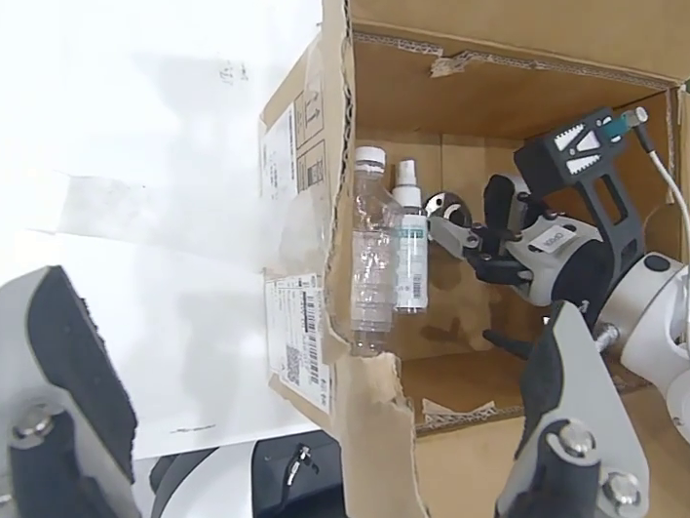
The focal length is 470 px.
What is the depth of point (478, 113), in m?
0.401
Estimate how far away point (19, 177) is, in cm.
33.6
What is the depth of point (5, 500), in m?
0.077
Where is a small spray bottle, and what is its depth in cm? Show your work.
Location: (412, 229)
Edges: (409, 159), (413, 312)
Size in pixels = √((413 − 409)² + (312 − 159)²) = 153 px
Physical size ≈ 13.7 cm
Depth = focal length × physical size ÷ size in pixels = 470 × 13.7 ÷ 153 = 42.1 cm
